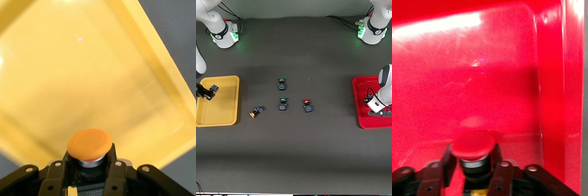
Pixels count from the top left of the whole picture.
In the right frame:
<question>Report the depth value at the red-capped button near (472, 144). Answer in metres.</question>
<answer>~0.129 metres.</answer>
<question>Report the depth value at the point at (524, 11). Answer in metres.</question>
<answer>~0.134 metres.</answer>
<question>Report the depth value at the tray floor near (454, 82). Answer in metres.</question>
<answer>~0.149 metres.</answer>
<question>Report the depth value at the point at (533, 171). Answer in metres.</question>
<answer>~0.106 metres.</answer>
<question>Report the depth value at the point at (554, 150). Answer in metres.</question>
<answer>~0.159 metres.</answer>
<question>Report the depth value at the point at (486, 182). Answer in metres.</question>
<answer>~0.128 metres.</answer>
